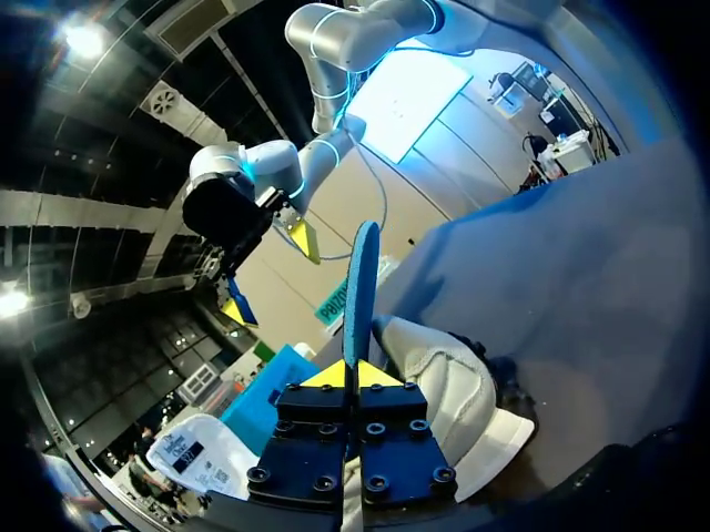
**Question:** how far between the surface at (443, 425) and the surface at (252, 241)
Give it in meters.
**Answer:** Around 0.27 m.

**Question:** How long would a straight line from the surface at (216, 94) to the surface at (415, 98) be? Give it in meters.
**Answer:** Around 3.45 m.

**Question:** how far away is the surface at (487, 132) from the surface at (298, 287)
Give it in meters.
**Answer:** Around 2.55 m.

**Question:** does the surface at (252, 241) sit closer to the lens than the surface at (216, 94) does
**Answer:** Yep.

